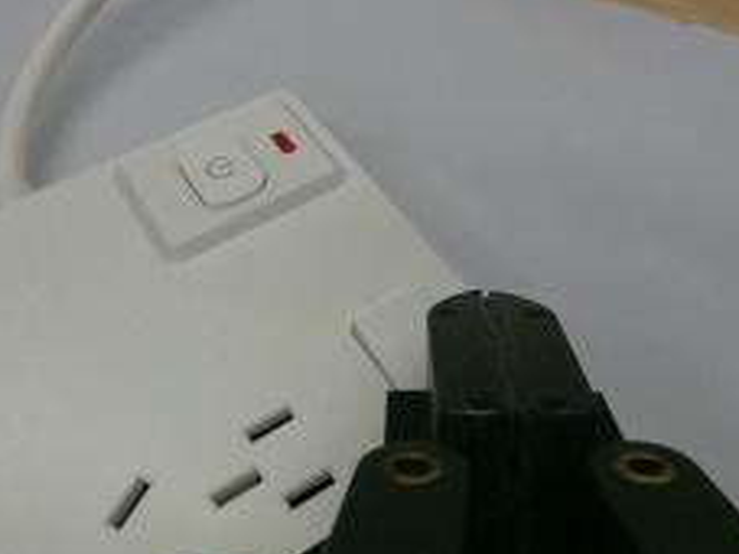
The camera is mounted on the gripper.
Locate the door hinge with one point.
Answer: Not visible
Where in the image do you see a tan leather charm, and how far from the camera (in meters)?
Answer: Can't see any tan leather charm
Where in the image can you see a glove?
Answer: No glove in view
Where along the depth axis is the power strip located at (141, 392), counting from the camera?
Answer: ~0.115 m
